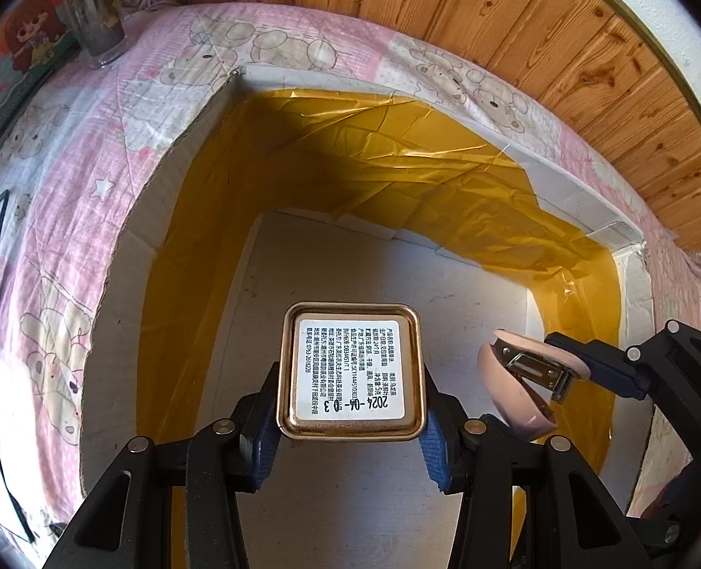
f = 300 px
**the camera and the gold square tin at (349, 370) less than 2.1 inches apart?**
no

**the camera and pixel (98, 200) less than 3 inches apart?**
no

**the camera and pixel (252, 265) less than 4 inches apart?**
no

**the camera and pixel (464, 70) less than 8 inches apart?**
no

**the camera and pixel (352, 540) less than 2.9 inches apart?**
no

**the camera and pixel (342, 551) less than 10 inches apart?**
yes

